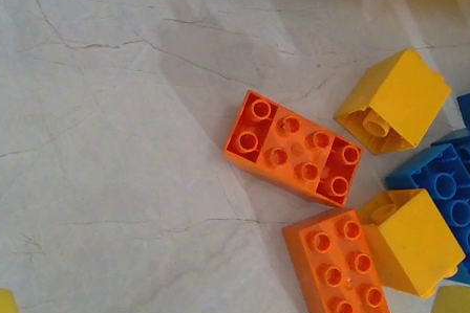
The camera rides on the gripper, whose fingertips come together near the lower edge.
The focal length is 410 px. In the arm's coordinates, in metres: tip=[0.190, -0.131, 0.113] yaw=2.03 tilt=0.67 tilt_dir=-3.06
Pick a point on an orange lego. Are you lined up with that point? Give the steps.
Orange lego: pixel (337, 275)
Spot straight below the gripper: (160, 266)
Offset right in the image ≈ 0.077 m
Offset up in the image ≈ -0.005 m
Image right, in the arm's axes = (cos(yaw), sin(yaw)) = (cos(2.03), sin(2.03)) = (-0.443, 0.896)
Image up, in the arm's axes = (-sin(yaw), cos(yaw)) = (-0.896, -0.443)
Move = offset right * image right + offset up * image up = 0.077 * (-0.443, 0.896) + (-0.005) * (-0.896, -0.443) = (-0.030, 0.071) m
New position = tip + move = (0.190, -0.131) + (-0.030, 0.071) = (0.160, -0.060) m
Length of the move = sqrt((-0.030)^2 + 0.071^2) = 0.077 m
Lined up (within 0.02 m)? 0.077 >= 0.02, so no
